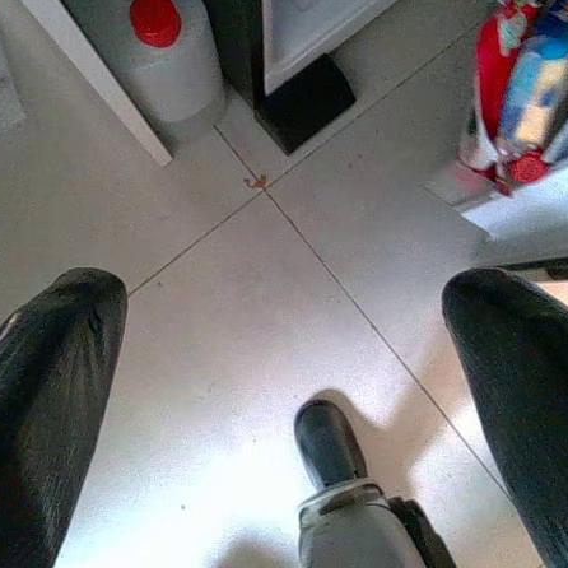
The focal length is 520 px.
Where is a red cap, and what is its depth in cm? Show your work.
Location: (156, 36)
Endpoints: (130, 19), (181, 19)
Span in pixels = 181 - 130 = 51 px
True span ≈ 4.4 cm
Depth = focal length * true span / span in pixels = 520 * 4.4 / 51 = 44.9 cm
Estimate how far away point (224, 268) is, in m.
0.66
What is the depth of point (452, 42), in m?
0.67
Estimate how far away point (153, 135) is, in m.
0.57
